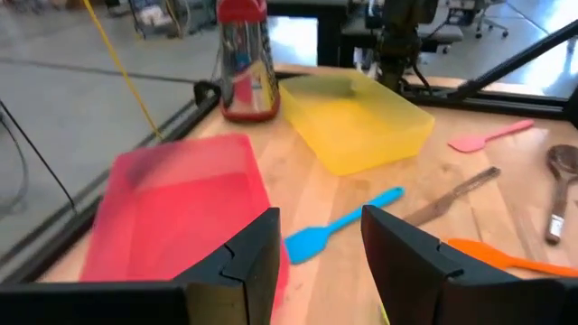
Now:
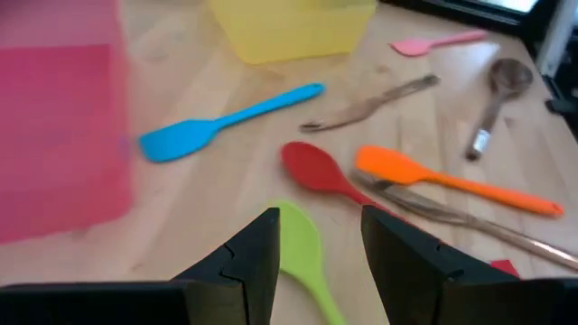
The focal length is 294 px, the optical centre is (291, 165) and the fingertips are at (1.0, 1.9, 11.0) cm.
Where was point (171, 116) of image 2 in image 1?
[294, 225]
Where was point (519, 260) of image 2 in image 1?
out of view
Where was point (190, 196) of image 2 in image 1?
[322, 290]
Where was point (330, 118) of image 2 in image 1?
[415, 216]
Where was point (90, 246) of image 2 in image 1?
out of view
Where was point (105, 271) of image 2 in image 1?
out of view
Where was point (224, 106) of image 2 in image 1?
[330, 213]
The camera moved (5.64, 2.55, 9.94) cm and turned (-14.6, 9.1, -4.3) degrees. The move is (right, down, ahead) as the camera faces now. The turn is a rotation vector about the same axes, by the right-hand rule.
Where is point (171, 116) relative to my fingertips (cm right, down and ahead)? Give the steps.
In image 1: (294, 225)
Lens distortion: small
With the camera's turn undone = (294, 225) rotated by (14.6, -9.1, 4.3) degrees = (245, 148)
Disparity in x = 245 − 171 = 74 px
Pixels from centre = 245 − 291 = -46 px
Depth = (focal length × move right − pixels from centre × move ahead) ÷ disparity = (294 × 5.64 − (-46) × 9.94) ÷ 74 = (1658.16 − (-457.24)) ÷ 74 = 2115.4 ÷ 74 = 28.6 cm
Right of the camera ≈ -11.8 cm
Down from the camera ≈ -4.9 cm
Offset = (right, down, depth) − fingertips = (-11.8, -4.9, 28.6) − (1.0, 1.9, 11.0) = (-12.8, -6.8, 17.6) cm
Between the fingers? no
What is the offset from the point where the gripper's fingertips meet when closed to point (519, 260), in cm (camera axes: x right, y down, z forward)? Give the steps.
In image 1: out of view, so can't triangulate
Estimated depth ≈ 24.6 cm
Right of the camera ≈ 19.4 cm
Down from the camera ≈ 8.0 cm
Offset = (right, down, depth) − fingertips = (19.4, 8.0, 24.6) − (1.0, 1.9, 11.0) = (18.4, 6.1, 13.6) cm
Between the fingers? no
